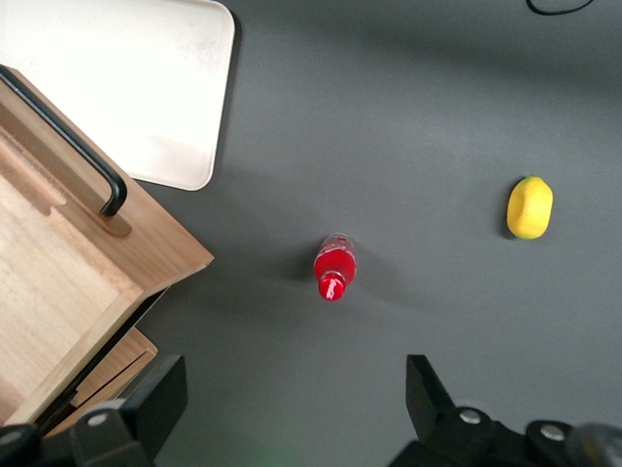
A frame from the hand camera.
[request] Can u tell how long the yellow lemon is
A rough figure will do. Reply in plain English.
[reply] Judging from the image, the yellow lemon is about 8cm long.
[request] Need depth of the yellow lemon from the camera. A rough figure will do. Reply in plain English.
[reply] The camera is separated from the yellow lemon by 49cm.
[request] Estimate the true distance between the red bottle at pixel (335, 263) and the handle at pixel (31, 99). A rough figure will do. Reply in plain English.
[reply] Between the red bottle at pixel (335, 263) and the handle at pixel (31, 99), the distance is 32cm.
